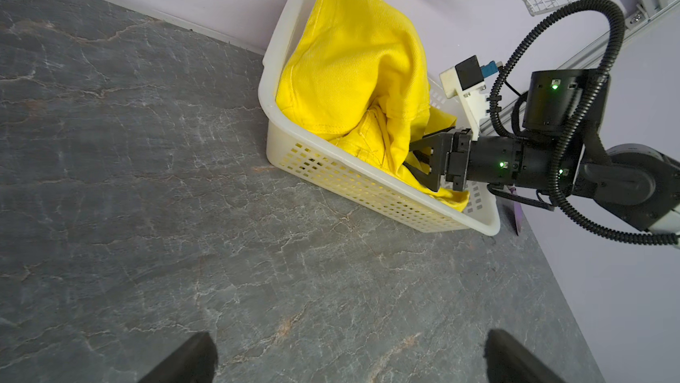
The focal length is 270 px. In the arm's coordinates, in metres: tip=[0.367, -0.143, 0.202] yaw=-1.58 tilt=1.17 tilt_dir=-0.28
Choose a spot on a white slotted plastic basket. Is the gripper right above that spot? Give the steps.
White slotted plastic basket: at (350, 181)
Where the gripper would land: (220, 378)
Offset right in the picture: about 0.086 m
Offset up in the picture: about 0.182 m
Picture right, in the arm's axes = (cos(yaw), sin(yaw)) = (cos(-1.58), sin(-1.58)) = (-0.009, -1.000)
Picture up, in the arm's axes = (-sin(yaw), cos(yaw)) = (1.000, -0.009)
Move = offset right * picture right + offset up * picture up = 0.086 * (-0.009, -1.000) + 0.182 * (1.000, -0.009) = (0.181, -0.088) m
Target = tip + move = (0.367, -0.143) + (0.181, -0.088) = (0.548, -0.231) m
Length of the move = sqrt(0.181^2 + (-0.088)^2) = 0.201 m
Lined up (within 0.02 m)? 0.201 >= 0.02, so no
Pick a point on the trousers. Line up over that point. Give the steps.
Trousers: at (346, 67)
Where the gripper would land: (220, 378)
Offset right in the picture: about 0.038 m
Offset up in the picture: about 0.267 m
Picture right, in the arm's axes = (cos(yaw), sin(yaw)) = (cos(-1.58), sin(-1.58)) = (-0.009, -1.000)
Picture up, in the arm's axes = (-sin(yaw), cos(yaw)) = (1.000, -0.009)
Move = offset right * picture right + offset up * picture up = 0.038 * (-0.009, -1.000) + 0.267 * (1.000, -0.009) = (0.267, -0.040) m
Target = tip + move = (0.367, -0.143) + (0.267, -0.040) = (0.634, -0.183) m
Length of the move = sqrt(0.267^2 + (-0.040)^2) = 0.270 m
Already lined up (within 0.02 m)? 0.270 >= 0.02, so no
